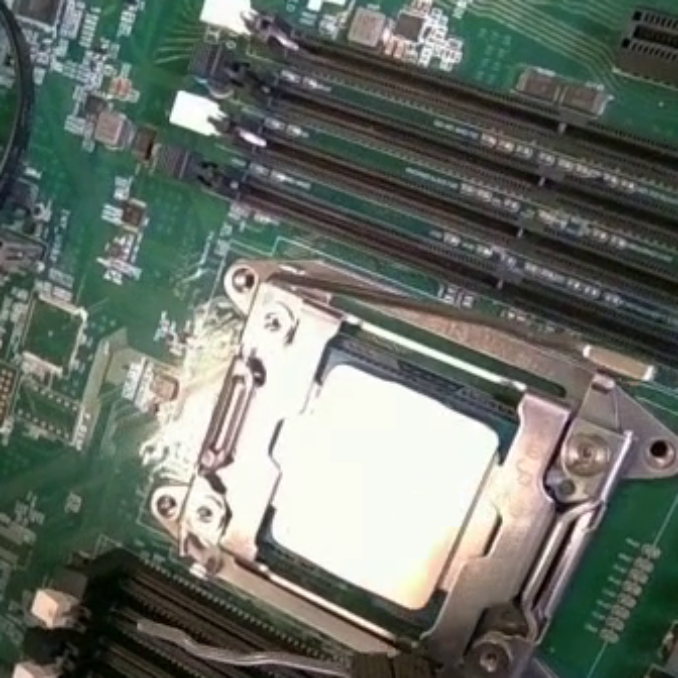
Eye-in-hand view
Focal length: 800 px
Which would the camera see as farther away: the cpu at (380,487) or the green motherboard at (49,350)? green motherboard
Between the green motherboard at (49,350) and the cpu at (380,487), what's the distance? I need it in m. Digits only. 0.092
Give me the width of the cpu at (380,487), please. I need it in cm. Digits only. 3.9
